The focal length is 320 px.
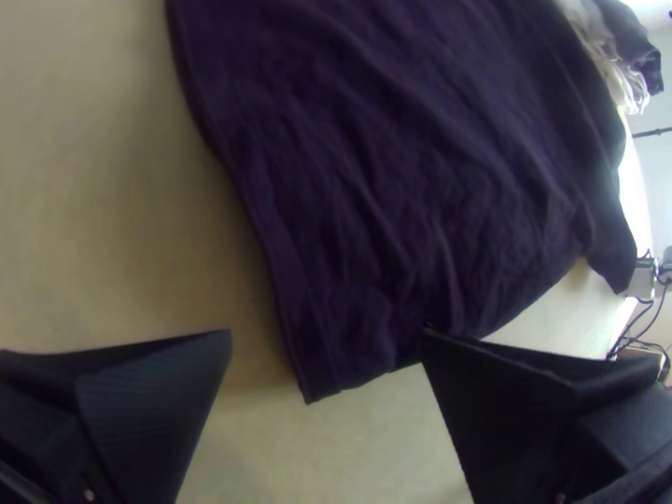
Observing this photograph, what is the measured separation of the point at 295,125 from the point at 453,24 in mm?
190

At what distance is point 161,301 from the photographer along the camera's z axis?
0.16 metres

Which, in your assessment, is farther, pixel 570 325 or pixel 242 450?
pixel 570 325

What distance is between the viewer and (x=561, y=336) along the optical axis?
303mm

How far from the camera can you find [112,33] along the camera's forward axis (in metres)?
0.14

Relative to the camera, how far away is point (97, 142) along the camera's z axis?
0.469ft

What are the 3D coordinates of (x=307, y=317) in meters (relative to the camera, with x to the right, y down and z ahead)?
(-0.016, 0.037, 0.180)

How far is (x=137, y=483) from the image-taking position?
0.05 metres

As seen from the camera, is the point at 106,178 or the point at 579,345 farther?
the point at 579,345

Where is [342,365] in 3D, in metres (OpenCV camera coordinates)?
(0.004, 0.068, 0.185)

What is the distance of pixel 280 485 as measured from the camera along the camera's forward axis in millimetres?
179

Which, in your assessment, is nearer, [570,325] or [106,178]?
[106,178]

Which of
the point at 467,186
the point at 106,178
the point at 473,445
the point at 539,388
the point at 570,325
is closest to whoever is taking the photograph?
the point at 539,388

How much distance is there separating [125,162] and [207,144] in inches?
1.99

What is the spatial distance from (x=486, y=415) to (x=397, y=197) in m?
0.15

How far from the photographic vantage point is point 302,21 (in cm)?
18.5

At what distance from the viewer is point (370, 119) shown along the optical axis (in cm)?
19.5

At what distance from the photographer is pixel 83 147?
13.9 centimetres

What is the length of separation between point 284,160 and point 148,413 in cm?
15.2

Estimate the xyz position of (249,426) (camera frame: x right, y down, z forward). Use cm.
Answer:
(-5.3, 10.8, 17.4)

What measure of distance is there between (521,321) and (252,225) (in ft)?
0.84

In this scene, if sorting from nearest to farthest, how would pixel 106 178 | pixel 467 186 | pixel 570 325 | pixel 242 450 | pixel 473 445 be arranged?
1. pixel 473 445
2. pixel 106 178
3. pixel 242 450
4. pixel 467 186
5. pixel 570 325

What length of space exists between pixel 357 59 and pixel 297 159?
88 millimetres
